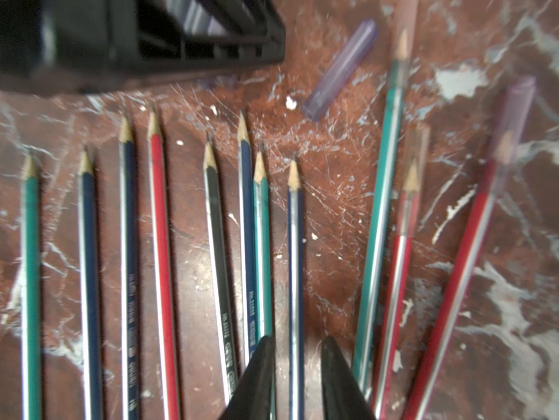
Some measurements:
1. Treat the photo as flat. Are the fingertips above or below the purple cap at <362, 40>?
In the photo, the fingertips are below the purple cap at <362, 40>.
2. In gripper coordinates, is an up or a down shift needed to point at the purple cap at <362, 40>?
To aim directly at the purple cap at <362, 40>, the end effector must shift, in its own frame, up.
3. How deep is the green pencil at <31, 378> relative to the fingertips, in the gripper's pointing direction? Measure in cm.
Around 2.2 cm forward.
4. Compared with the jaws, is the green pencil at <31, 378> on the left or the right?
Left, I think.
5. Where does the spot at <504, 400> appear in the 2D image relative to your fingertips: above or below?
In the 2D image, the spot at <504, 400> is below the fingertips.
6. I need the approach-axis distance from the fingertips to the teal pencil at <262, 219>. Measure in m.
Estimated 0.041 m.
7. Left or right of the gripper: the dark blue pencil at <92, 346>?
Left, no doubt.
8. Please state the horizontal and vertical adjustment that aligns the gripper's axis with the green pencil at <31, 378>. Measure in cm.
It's 16.2 cm left and 6.1 cm down in the gripper's frame.
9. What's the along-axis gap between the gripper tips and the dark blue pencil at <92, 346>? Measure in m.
The dark blue pencil at <92, 346>: 0.025 m.
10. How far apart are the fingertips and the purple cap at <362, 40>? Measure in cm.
roughly 13.1 cm
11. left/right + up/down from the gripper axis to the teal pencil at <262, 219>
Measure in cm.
To center the teal pencil at <262, 219> on the tool axis, the gripper moves 1.8 cm left and 3.2 cm up.
